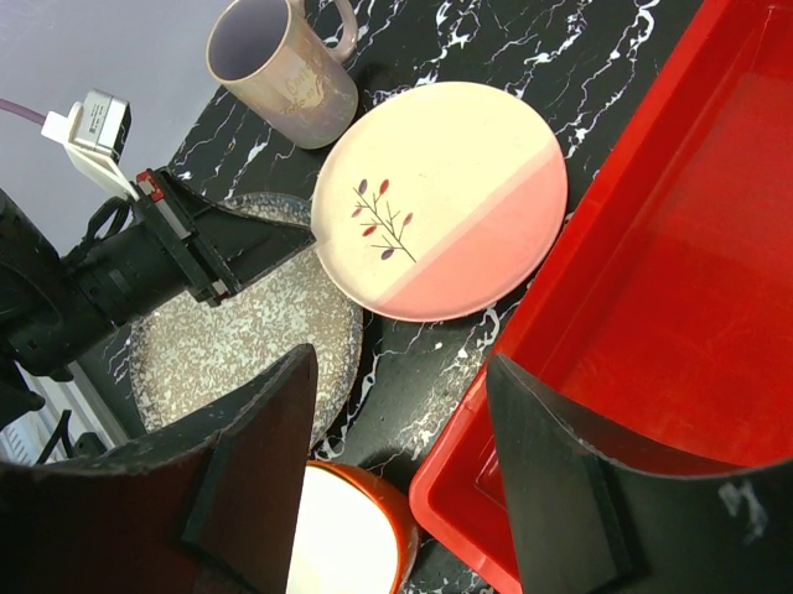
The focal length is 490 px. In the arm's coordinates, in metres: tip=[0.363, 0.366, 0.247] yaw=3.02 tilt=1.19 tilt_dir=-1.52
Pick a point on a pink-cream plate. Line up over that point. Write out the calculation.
Pink-cream plate: at (441, 192)
Spot straight below the gripper: (527, 410)
Offset right in the image ≈ -0.050 m
Offset up in the image ≈ 0.173 m
Image right, in the arm's axes = (cos(yaw), sin(yaw)) = (cos(3.02), sin(3.02)) = (-0.993, 0.121)
Image up, in the arm's axes = (-sin(yaw), cos(yaw)) = (-0.121, -0.993)
Move = offset right × image right + offset up × image up = -0.050 × (-0.993, 0.121) + 0.173 × (-0.121, -0.993) = (0.029, -0.178) m
Goal = tip + move = (0.363, 0.366) + (0.029, -0.178) = (0.392, 0.188) m
Length of the move = √(0.029² + (-0.178)²) = 0.180 m
Lined up before moving (within 0.02 m)? 0.180 ≥ 0.02, so no
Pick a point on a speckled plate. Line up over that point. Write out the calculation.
Speckled plate: at (193, 352)
Spot straight below the gripper: (527, 410)
Offset right in the image ≈ -0.321 m
Offset up in the image ≈ 0.068 m
Image right, in the arm's axes = (cos(yaw), sin(yaw)) = (cos(3.02), sin(3.02)) = (-0.993, 0.121)
Image up, in the arm's axes = (-sin(yaw), cos(yaw)) = (-0.121, -0.993)
Move = offset right × image right + offset up × image up = -0.321 × (-0.993, 0.121) + 0.068 × (-0.121, -0.993) = (0.311, -0.106) m
Goal = tip + move = (0.363, 0.366) + (0.311, -0.106) = (0.674, 0.260) m
Length of the move = √(0.311² + (-0.106)²) = 0.329 m
Lined up before moving (within 0.02 m)? 0.329 ≥ 0.02, so no
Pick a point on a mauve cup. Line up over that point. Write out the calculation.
Mauve cup: at (252, 52)
Spot straight below the gripper: (527, 410)
Offset right in the image ≈ -0.191 m
Offset up in the image ≈ 0.304 m
Image right, in the arm's axes = (cos(yaw), sin(yaw)) = (cos(3.02), sin(3.02)) = (-0.993, 0.121)
Image up, in the arm's axes = (-sin(yaw), cos(yaw)) = (-0.121, -0.993)
Move = offset right × image right + offset up × image up = -0.191 × (-0.993, 0.121) + 0.304 × (-0.121, -0.993) = (0.153, -0.325) m
Goal = tip + move = (0.363, 0.366) + (0.153, -0.325) = (0.516, 0.041) m
Length of the move = √(0.153² + (-0.325)²) = 0.359 m
Lined up before moving (within 0.02 m)? 0.359 ≥ 0.02, so no
